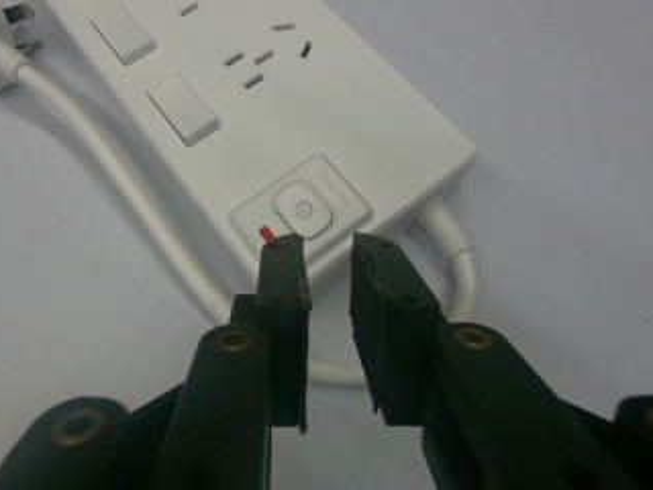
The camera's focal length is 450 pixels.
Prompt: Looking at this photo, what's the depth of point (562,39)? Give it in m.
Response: 0.196 m

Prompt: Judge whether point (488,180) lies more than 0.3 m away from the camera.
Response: no

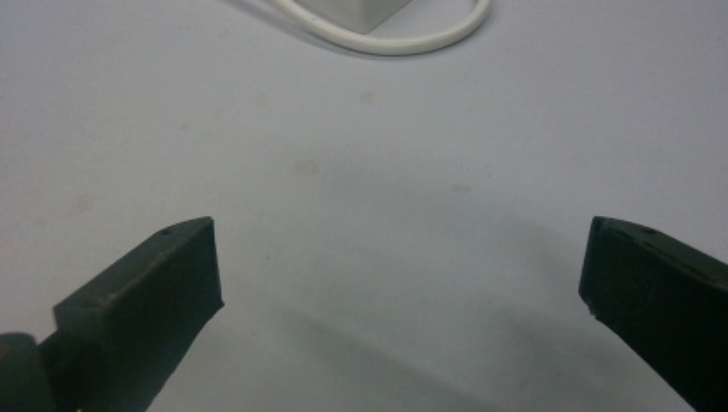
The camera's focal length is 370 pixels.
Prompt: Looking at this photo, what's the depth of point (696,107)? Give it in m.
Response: 0.146 m

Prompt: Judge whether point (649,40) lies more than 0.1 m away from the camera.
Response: yes

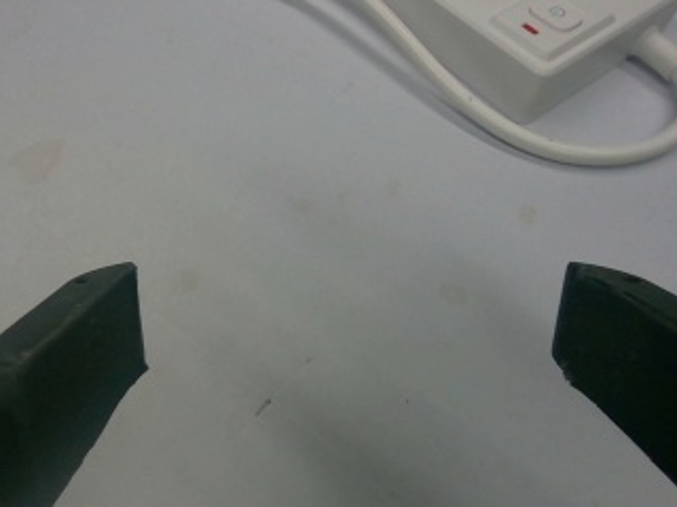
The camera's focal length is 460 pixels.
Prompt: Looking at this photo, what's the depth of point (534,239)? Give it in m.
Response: 0.163 m

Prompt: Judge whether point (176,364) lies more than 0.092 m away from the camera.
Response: yes

